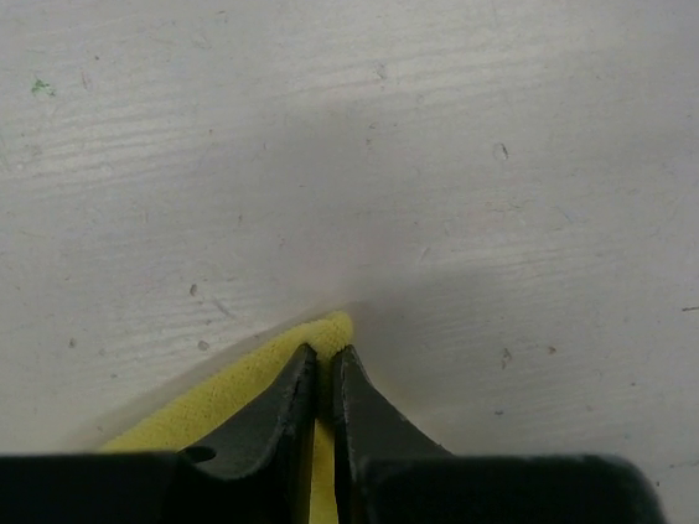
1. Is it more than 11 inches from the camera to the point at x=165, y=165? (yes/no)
No.
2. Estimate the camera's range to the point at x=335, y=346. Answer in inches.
5.8 inches.
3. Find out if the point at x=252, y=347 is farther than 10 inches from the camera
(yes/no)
No.
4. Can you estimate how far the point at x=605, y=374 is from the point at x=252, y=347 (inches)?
4.6 inches.
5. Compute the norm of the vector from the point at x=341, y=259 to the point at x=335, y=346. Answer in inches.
1.1 inches.
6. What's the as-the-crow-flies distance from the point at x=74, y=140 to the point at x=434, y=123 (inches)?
4.1 inches.
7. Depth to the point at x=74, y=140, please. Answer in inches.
5.5 inches.
